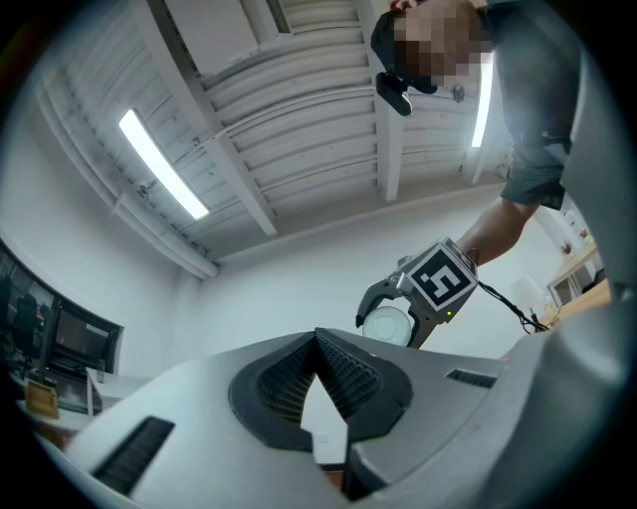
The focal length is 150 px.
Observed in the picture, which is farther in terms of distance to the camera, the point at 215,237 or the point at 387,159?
the point at 215,237

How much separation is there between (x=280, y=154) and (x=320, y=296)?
1484 millimetres

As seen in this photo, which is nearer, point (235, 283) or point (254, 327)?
point (254, 327)

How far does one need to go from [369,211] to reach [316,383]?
183.1 cm

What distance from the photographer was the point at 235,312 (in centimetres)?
158.8

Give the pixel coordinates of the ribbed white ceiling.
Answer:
(299,100)

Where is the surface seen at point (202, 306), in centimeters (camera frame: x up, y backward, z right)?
(-77.4, -175.5, -162.3)

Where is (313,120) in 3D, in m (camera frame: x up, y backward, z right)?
(1.196, -1.104, -0.038)

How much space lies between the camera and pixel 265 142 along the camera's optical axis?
3.948 ft

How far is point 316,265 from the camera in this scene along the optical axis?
164.9 centimetres

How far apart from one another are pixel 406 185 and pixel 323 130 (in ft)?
4.280

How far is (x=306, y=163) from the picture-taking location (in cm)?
143.0

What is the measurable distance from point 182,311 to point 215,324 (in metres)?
0.620

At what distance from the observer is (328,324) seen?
50.66 inches

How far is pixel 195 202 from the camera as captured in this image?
1.033 m

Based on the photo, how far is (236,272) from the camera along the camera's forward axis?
1907 millimetres

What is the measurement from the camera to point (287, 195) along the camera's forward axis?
169.4cm

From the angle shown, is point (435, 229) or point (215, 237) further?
point (215, 237)
